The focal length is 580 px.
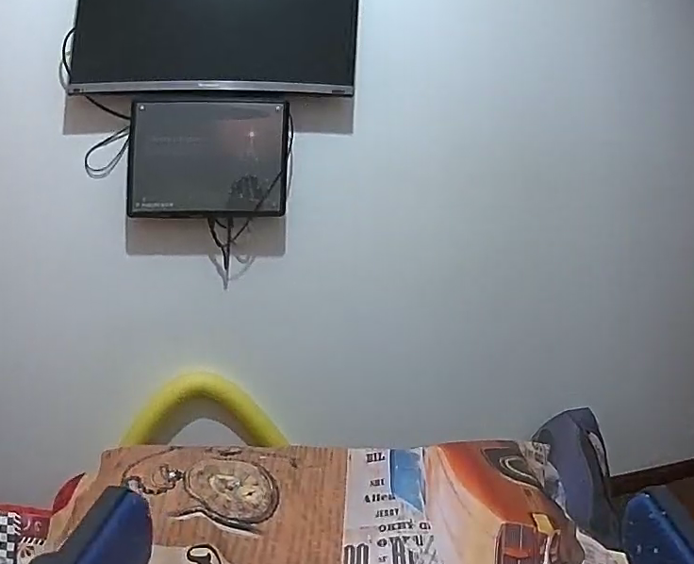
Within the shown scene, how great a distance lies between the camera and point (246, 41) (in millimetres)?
1355

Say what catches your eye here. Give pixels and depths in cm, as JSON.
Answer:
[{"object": "TV", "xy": [215, 17], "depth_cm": 132.8}, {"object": "dark bag", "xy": [578, 465], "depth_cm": 151.9}]

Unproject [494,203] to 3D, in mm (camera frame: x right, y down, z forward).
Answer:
(422, -231, 1628)

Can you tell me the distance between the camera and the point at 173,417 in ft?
4.796

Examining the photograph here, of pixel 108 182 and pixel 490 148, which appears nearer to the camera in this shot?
pixel 108 182

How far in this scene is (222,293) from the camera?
4.884 feet

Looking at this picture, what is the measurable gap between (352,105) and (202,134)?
41.0cm

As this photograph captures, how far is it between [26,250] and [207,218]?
0.497 m

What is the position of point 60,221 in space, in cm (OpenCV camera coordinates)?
(-74.1, -16.7, 136.9)

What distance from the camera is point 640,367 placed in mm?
1830

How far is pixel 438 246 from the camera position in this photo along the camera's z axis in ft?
5.269

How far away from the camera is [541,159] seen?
1.647 m

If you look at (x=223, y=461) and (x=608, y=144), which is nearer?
(x=223, y=461)

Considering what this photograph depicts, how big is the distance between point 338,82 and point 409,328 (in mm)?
697

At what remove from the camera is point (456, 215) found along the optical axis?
160.7 centimetres

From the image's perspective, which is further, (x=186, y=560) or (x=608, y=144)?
(x=608, y=144)

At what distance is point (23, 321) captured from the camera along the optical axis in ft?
4.485

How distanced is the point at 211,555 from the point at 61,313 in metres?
1.039
